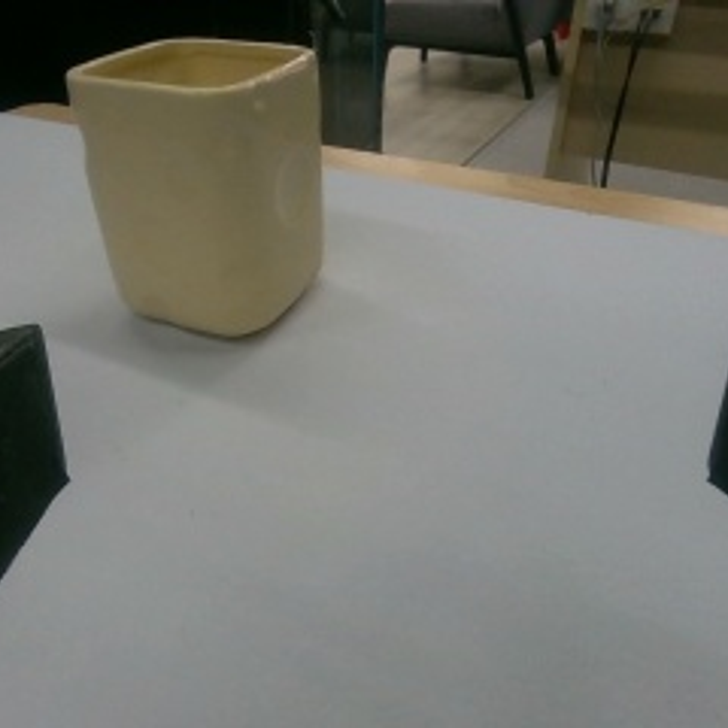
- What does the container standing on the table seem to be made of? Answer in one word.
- Ceramic
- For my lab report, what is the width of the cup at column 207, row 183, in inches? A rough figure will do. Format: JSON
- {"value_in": 4}
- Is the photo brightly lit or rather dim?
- The photo is rather dim, with muted colours.
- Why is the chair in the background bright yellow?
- The chair in the background isn't bright yellow; it's dark grey.
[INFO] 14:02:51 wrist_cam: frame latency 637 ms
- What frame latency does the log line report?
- 637 ms
